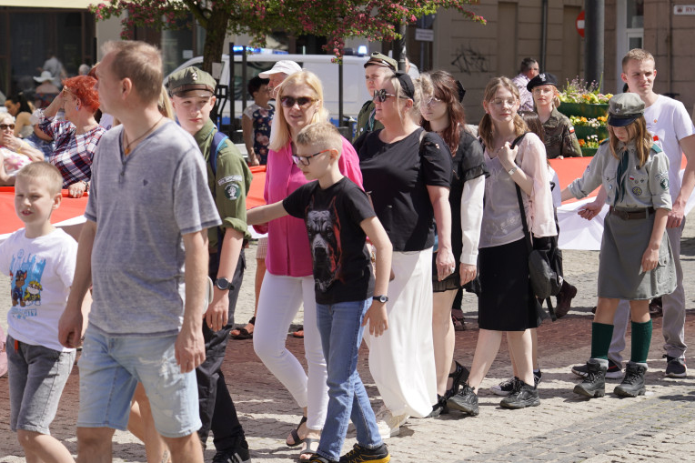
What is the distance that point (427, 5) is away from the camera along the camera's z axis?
16.4 meters

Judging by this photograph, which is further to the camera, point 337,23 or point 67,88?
point 337,23

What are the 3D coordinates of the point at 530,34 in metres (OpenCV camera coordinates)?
(5.11, -5.50, 34.35)

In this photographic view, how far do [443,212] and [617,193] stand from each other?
5.35ft

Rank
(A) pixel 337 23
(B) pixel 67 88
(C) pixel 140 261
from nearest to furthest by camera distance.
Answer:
(C) pixel 140 261 < (B) pixel 67 88 < (A) pixel 337 23

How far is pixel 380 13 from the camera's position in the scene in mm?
15765

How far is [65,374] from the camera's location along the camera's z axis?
5.04m

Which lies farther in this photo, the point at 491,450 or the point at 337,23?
the point at 337,23

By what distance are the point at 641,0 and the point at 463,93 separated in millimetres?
22836

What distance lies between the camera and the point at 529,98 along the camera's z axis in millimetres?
11200

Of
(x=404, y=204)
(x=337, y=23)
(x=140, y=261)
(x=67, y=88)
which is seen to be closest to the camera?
(x=140, y=261)

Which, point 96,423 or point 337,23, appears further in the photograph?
point 337,23

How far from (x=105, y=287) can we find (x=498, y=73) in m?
30.8

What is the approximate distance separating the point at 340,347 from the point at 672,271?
2.79 meters

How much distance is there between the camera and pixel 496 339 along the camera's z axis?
711 centimetres

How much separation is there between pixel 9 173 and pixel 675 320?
5.25 meters

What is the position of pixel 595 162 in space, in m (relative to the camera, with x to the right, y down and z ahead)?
(1.56, -0.43, 7.75)

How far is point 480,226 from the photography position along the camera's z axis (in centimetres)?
697

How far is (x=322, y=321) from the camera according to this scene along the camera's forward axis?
5.82 m

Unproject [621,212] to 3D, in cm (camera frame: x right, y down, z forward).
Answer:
(167, -12, 750)

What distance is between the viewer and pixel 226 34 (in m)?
16.8

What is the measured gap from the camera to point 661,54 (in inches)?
1119

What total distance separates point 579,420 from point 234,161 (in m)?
2.62
